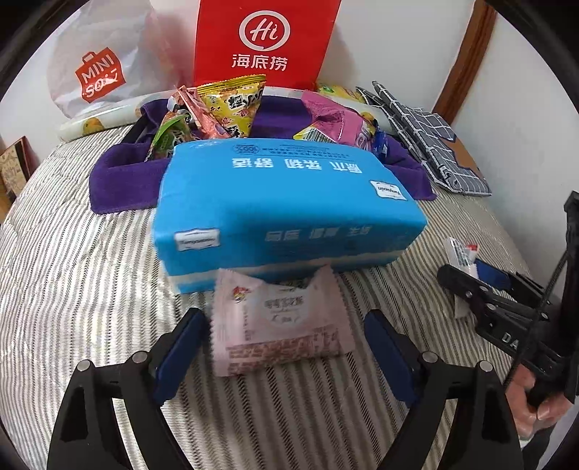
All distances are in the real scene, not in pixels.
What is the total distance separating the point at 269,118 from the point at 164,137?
0.182 m

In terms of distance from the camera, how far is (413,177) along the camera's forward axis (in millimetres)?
211

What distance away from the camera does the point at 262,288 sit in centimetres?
11.3

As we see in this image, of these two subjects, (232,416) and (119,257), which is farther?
(119,257)

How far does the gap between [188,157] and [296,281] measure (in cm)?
10.0

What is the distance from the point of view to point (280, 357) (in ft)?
0.332

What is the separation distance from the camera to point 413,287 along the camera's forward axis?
15.5 cm

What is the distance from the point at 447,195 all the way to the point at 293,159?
0.306 metres

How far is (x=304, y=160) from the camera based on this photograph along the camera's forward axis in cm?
12.1

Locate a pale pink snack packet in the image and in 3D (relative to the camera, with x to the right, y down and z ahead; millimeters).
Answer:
[279, 318], at (-3, 33, 105)

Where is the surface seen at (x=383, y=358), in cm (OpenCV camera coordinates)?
(4.4, 4.8, 8.5)

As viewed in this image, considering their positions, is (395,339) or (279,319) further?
(279,319)

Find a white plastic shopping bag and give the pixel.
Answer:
[98, 72]

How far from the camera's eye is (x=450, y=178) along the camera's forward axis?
0.271 m

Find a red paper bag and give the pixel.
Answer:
(264, 40)

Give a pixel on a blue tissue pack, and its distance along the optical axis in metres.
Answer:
(282, 195), 0.100 metres

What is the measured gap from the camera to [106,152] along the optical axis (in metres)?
0.136

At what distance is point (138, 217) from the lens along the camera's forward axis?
0.497ft

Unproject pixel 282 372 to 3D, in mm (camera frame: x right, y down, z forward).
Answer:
(-2, 64, 106)

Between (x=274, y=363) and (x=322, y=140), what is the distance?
8.03 inches

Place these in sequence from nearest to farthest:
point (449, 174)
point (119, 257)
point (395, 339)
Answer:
point (395, 339) < point (119, 257) < point (449, 174)
